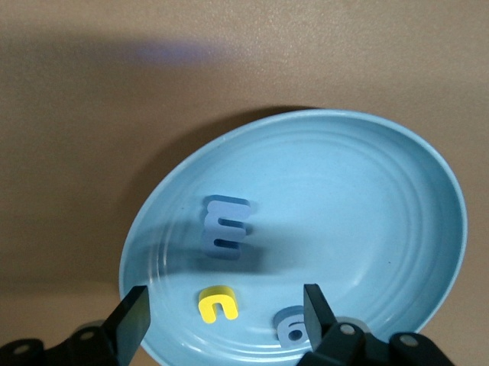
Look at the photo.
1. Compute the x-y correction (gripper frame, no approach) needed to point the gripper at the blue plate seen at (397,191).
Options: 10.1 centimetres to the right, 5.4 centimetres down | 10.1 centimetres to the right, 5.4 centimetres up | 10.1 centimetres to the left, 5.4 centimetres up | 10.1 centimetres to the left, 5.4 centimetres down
10.1 centimetres to the right, 5.4 centimetres up
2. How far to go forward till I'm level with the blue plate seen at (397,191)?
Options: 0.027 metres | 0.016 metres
0.016 metres
